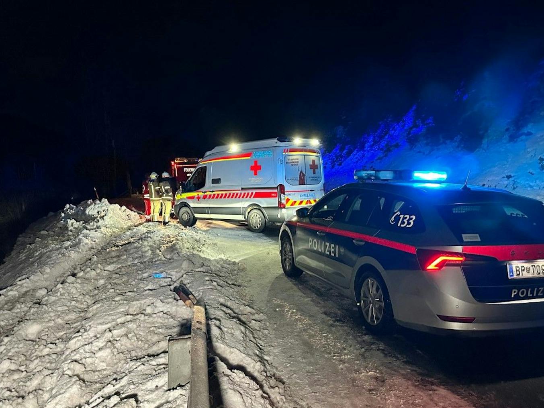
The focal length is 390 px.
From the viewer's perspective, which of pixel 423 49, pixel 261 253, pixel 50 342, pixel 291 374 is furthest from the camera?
pixel 423 49

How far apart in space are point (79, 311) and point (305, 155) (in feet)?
21.8

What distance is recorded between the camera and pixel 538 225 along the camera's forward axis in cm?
361

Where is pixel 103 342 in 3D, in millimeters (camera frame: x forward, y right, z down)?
(4176, -1761, 1454)

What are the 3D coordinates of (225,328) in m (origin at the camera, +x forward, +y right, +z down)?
(4.23, -0.50, 1.34)

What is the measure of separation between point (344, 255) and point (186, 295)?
82.2 inches

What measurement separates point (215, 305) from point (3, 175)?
47.9 m

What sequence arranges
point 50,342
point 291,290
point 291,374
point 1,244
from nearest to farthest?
1. point 291,374
2. point 50,342
3. point 291,290
4. point 1,244

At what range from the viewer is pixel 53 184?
143 feet

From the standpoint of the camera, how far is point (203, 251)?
7.79 metres

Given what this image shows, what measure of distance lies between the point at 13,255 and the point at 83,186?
31.8m

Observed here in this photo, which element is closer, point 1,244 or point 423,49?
point 1,244

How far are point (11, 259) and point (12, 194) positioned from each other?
27.1 meters

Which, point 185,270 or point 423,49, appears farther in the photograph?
point 423,49

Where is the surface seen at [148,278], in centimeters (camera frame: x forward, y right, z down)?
(603, -185, 114)

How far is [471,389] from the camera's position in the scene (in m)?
3.23

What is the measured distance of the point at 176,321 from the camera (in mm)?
4406

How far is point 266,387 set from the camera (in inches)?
131

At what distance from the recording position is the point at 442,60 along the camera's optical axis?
94.2 ft

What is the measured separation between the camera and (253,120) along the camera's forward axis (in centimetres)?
5811

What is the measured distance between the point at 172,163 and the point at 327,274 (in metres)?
15.5

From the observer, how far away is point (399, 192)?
14.1ft

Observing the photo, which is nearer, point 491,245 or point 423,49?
point 491,245
